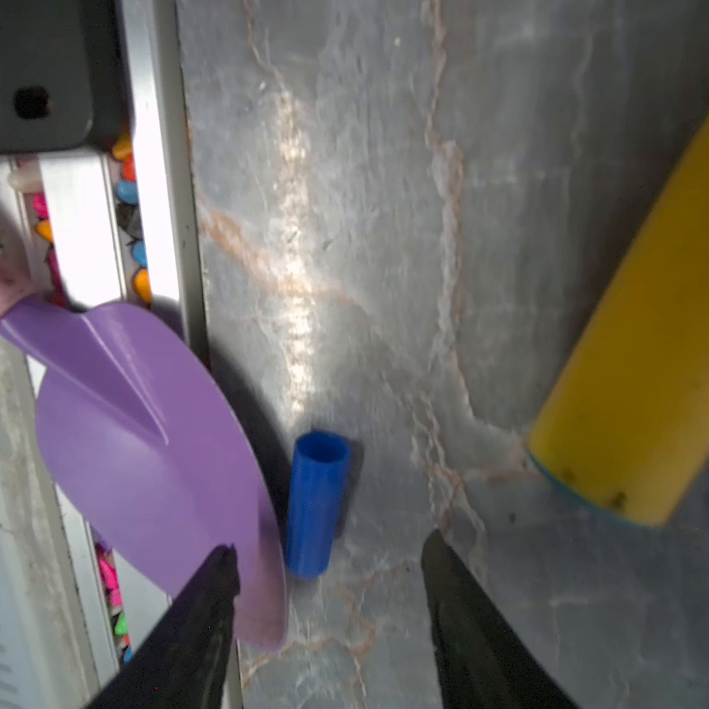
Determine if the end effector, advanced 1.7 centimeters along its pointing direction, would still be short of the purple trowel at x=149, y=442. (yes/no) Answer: yes
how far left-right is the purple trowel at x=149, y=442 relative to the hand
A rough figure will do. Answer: I'd say 2 inches to the left.
